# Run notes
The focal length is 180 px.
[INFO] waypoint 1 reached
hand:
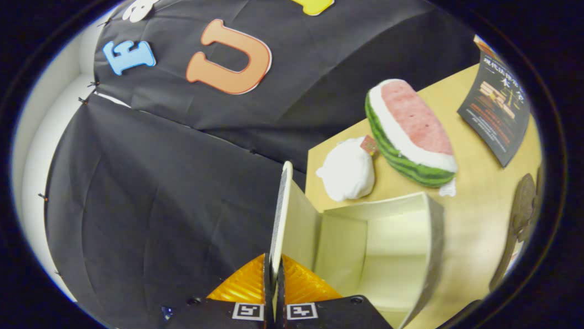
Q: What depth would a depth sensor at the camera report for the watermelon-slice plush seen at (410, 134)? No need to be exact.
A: About 27 cm
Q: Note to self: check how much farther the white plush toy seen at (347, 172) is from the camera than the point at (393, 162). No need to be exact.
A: About 8 cm
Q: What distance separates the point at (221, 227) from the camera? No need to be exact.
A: About 74 cm
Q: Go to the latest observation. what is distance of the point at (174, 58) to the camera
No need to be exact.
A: About 46 cm
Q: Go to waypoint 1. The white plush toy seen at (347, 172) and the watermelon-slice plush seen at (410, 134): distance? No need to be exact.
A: About 18 cm
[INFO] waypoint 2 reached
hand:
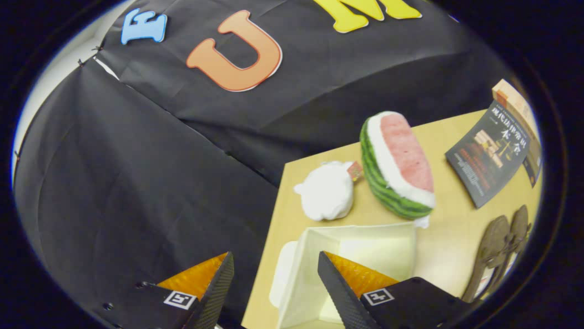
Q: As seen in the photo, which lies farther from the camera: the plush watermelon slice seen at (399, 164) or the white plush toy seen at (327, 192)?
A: The white plush toy
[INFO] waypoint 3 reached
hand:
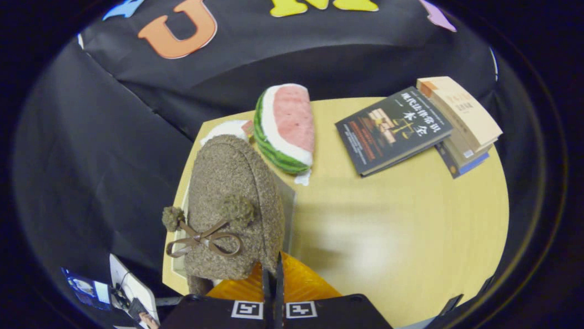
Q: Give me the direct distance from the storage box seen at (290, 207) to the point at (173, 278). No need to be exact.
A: About 55 cm
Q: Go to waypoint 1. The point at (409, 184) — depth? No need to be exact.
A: About 35 cm
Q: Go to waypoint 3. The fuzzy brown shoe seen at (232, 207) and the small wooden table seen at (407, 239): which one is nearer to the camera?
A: The fuzzy brown shoe
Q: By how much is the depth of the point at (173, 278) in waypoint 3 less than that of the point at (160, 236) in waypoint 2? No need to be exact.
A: 14 cm
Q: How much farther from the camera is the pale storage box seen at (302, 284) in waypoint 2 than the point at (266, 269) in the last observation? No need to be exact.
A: 15 cm
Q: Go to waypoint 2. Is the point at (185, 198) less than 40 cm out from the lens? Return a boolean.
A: False
